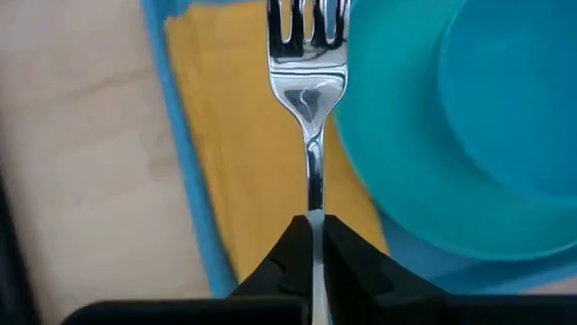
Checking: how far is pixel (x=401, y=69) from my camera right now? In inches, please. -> 10.4 inches
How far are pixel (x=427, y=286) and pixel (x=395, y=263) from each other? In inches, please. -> 0.4 inches
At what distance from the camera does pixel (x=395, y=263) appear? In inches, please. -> 2.8 inches
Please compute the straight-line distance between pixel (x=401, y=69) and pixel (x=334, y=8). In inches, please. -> 7.3 inches
